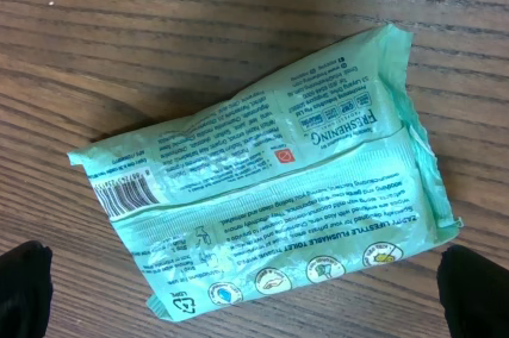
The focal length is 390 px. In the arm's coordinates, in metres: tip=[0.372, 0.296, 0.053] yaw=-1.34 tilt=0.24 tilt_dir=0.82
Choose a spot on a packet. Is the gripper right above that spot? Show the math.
Packet: pixel (269, 194)
Spot straight below the gripper: (267, 204)
Error right in the image: about 0.001 m
Error up in the image: about 0.004 m
Image right, in the arm's axes = (cos(yaw), sin(yaw)) = (cos(-1.34), sin(-1.34)) = (0.229, -0.973)
Image up, in the arm's axes = (-sin(yaw), cos(yaw)) = (0.973, 0.229)
Move = error right * image right + error up * image up = 0.001 * (0.229, -0.973) + 0.004 * (0.973, 0.229) = (0.004, 0.000) m
New position = tip + move = (0.372, 0.296) + (0.004, 0.000) = (0.376, 0.296) m
Length of the move = sqrt(0.004^2 + 0.000^2) = 0.004 m
Lined up (within 0.02 m)? 0.004 < 0.02, so yes
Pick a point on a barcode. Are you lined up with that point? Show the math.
Barcode: pixel (123, 193)
Spot straight below the gripper: (267, 204)
Error right in the image: about -0.051 m
Error up in the image: about 0.001 m
Image right, in the arm's axes = (cos(yaw), sin(yaw)) = (cos(-1.34), sin(-1.34)) = (0.229, -0.973)
Image up, in the arm's axes = (-sin(yaw), cos(yaw)) = (0.973, 0.229)
Move = error right * image right + error up * image up = -0.051 * (0.229, -0.973) + 0.001 * (0.973, 0.229) = (-0.011, 0.050) m
New position = tip + move = (0.372, 0.296) + (-0.011, 0.050) = (0.361, 0.346) m
Length of the move = sqrt((-0.011)^2 + 0.050^2) = 0.051 m
Lined up (within 0.02 m)? 0.051 >= 0.02, so no
